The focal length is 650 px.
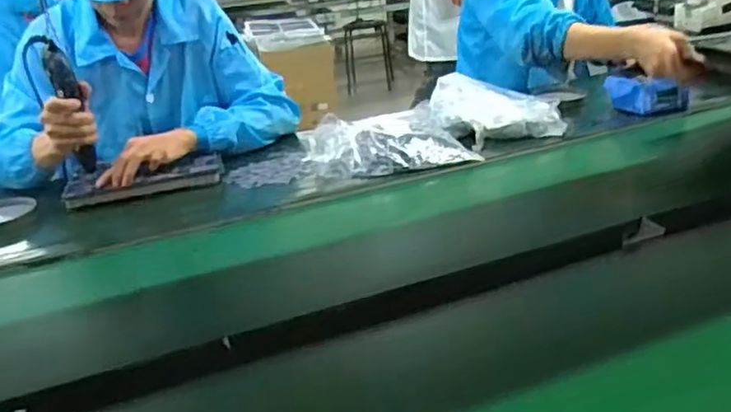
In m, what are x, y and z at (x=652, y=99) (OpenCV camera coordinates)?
(0.521, -0.193, 1.156)

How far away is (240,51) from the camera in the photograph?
1.242 meters

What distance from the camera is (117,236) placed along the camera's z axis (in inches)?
41.50

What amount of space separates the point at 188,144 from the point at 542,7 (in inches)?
28.05

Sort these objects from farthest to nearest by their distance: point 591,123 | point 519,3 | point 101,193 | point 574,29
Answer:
point 591,123 → point 519,3 → point 574,29 → point 101,193

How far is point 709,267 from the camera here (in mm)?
1252

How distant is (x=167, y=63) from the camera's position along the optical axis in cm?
120.6

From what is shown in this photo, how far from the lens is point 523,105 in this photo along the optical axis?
1.150 m

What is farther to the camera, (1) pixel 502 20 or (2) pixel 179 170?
(1) pixel 502 20

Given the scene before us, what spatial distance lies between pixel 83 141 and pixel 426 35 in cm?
153.2

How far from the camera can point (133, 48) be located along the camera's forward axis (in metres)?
1.182

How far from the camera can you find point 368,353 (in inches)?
42.71

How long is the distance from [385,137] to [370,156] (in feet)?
0.147

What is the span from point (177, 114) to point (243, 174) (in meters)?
0.233

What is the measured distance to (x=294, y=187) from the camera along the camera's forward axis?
3.605ft

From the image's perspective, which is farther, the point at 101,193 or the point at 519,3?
the point at 519,3

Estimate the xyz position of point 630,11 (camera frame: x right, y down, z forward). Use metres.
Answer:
(0.883, -0.644, 2.118)

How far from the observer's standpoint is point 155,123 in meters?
1.226

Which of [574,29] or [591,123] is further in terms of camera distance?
[591,123]

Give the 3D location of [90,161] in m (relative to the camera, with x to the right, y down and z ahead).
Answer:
(-0.434, -0.070, 1.034)

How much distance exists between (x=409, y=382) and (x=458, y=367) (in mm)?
91

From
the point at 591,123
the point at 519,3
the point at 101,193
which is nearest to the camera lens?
the point at 101,193

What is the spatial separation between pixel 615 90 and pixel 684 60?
0.679 ft
